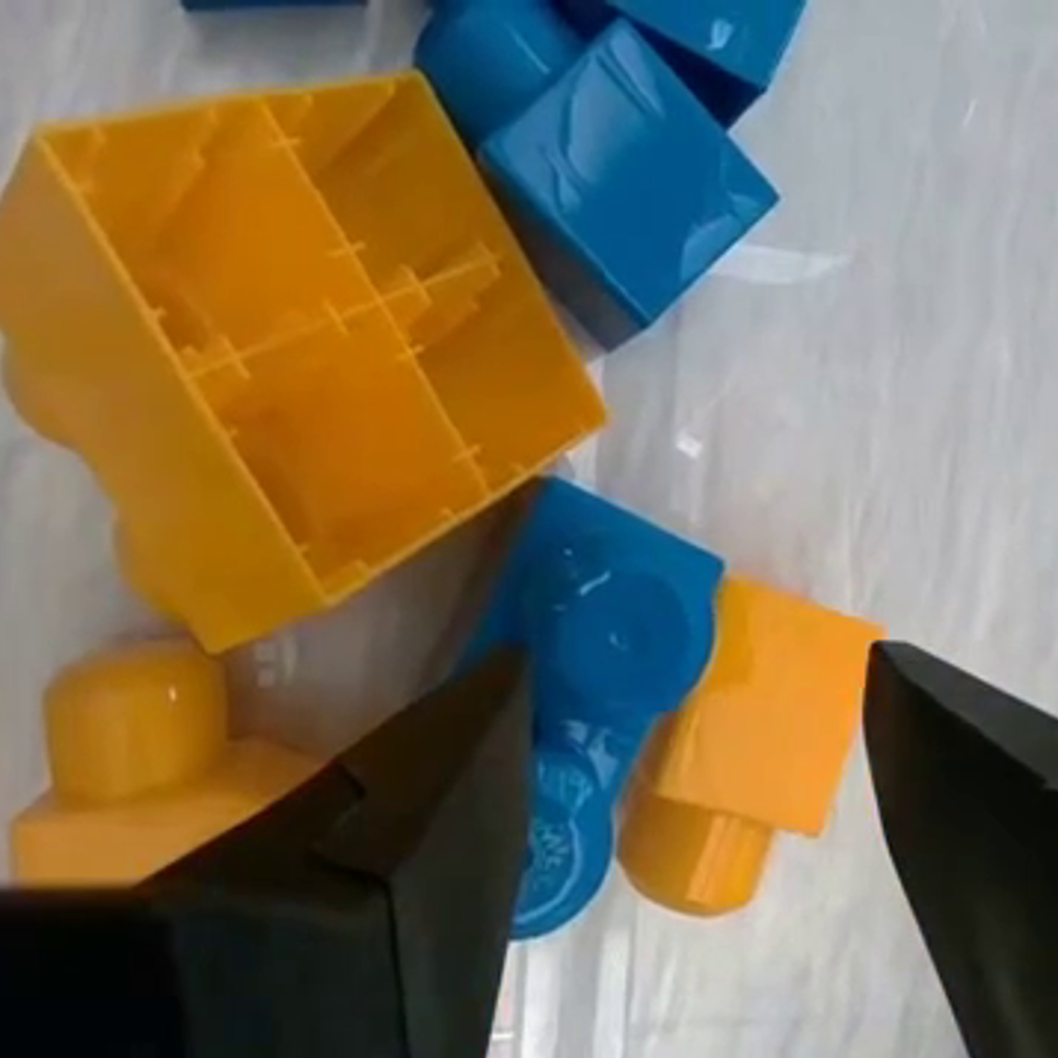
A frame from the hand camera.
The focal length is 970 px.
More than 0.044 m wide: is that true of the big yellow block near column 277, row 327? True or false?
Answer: True.
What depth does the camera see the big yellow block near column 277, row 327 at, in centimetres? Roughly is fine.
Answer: 13 cm.
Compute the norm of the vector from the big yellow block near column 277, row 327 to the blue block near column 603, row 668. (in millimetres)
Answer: 64 mm.
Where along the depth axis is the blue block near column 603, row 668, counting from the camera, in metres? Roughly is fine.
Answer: 0.13 m.
